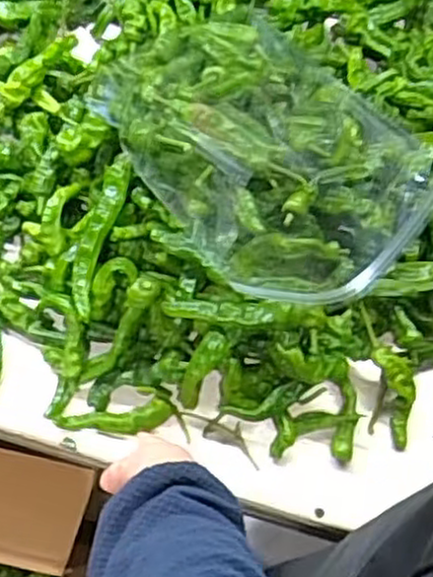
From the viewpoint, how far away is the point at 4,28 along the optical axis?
0.942 meters

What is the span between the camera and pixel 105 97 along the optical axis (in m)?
0.847

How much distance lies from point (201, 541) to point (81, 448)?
31.6 cm

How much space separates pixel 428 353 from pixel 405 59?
35.2 centimetres

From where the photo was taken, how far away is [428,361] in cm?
74.1

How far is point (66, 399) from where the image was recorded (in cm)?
72.7

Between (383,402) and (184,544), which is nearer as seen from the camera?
(184,544)

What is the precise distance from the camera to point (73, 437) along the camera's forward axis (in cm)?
70.6

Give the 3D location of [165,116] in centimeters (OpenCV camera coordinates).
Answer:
(-4.7, -15.7, 68.6)

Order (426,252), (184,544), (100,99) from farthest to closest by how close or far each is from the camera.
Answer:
(100,99), (426,252), (184,544)

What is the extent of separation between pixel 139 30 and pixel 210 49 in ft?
0.533

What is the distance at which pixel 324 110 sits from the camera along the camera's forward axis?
738mm

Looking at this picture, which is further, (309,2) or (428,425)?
(309,2)

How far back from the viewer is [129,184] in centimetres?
72.7

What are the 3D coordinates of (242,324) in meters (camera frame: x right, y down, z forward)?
(0.023, 0.032, 0.673)

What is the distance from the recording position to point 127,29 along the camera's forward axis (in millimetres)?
893

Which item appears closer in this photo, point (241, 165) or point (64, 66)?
point (241, 165)

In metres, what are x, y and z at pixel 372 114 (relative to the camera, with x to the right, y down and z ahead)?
(0.169, -0.188, 0.808)

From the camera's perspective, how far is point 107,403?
0.730 metres

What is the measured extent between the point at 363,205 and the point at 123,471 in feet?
1.079

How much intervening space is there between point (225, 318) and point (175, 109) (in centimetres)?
19.7

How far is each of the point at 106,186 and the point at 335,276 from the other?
23.8 centimetres

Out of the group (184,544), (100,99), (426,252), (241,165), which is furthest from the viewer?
(100,99)
